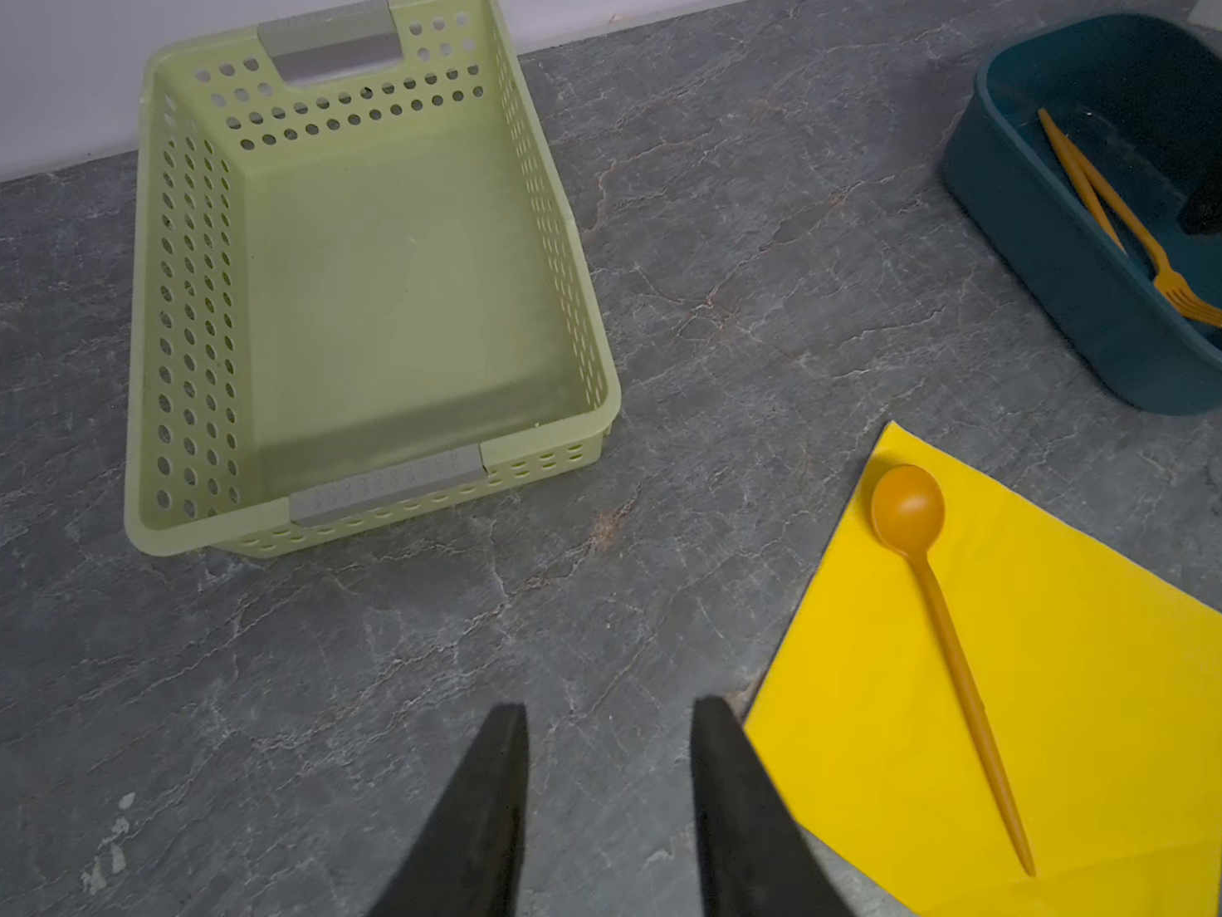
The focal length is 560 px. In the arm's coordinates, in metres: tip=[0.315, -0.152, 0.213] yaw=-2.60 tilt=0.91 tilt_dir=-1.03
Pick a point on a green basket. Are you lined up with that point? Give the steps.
Green basket: at (370, 357)
Going straight down, the gripper lands at: (596, 719)
Gap right in the image ≈ -0.138 m
Gap up in the image ≈ 0.188 m
Image right, in the arm's axes = (cos(yaw), sin(yaw)) = (cos(-2.60), sin(-2.60)) = (-0.857, -0.516)
Image up, in the arm's axes = (-sin(yaw), cos(yaw)) = (0.516, -0.857)
Move = gap right × image right + gap up × image up = -0.138 × (-0.857, -0.516) + 0.188 × (0.516, -0.857) = (0.215, -0.090) m
Goal = tip + move = (0.315, -0.152) + (0.215, -0.090) = (0.530, -0.242) m
Distance to move = √(0.215² + (-0.090)²) = 0.233 m
Lined up (within 0.02 m)? 0.233 ≥ 0.02, so no
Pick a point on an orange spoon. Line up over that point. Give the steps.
Orange spoon: at (907, 496)
Going straight down, the gripper lands at: (596, 719)
Gap right in the image ≈ 0.165 m
Gap up in the image ≈ 0.097 m
Image right, in the arm's axes = (cos(yaw), sin(yaw)) = (cos(-2.60), sin(-2.60)) = (-0.857, -0.516)
Image up, in the arm's axes = (-sin(yaw), cos(yaw)) = (0.516, -0.857)
Move = gap right × image right + gap up × image up = 0.165 × (-0.857, -0.516) + 0.097 × (0.516, -0.857) = (-0.091, -0.168) m
Goal = tip + move = (0.315, -0.152) + (-0.091, -0.168) = (0.224, -0.320) m
Distance to move = √((-0.091)² + (-0.168)²) = 0.191 m
Lined up before the move (within 0.02 m)? 0.191 ≥ 0.02, so no
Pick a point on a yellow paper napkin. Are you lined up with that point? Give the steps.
Yellow paper napkin: at (1112, 669)
Going straight down, the gripper lands at: (596, 719)
Gap right in the image ≈ 0.259 m
Gap up in the image ≈ 0.018 m
Image right, in the arm's axes = (cos(yaw), sin(yaw)) = (cos(-2.60), sin(-2.60)) = (-0.857, -0.516)
Image up, in the arm's axes = (-sin(yaw), cos(yaw)) = (0.516, -0.857)
Move = gap right × image right + gap up × image up = 0.259 × (-0.857, -0.516) + 0.018 × (0.516, -0.857) = (-0.213, -0.149) m
Goal = tip + move = (0.315, -0.152) + (-0.213, -0.149) = (0.102, -0.301) m
Distance to move = √((-0.213)² + (-0.149)²) = 0.260 m
Lined up (within 0.02 m)? 0.260 ≥ 0.02, so no
